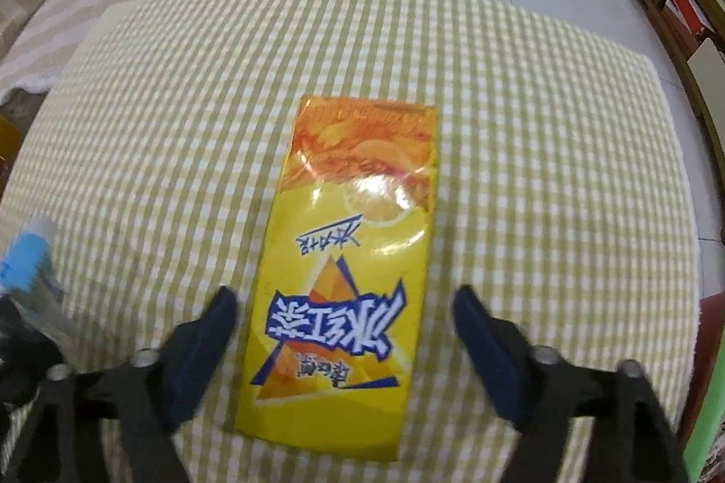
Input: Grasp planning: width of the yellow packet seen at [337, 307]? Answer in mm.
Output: About 54 millimetres across.
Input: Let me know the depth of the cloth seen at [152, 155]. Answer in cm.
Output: About 17.0 centimetres from the camera.
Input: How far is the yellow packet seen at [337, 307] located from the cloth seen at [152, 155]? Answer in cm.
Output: About 14.5 centimetres apart.
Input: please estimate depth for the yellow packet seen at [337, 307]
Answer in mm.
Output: Its depth is about 100 millimetres.
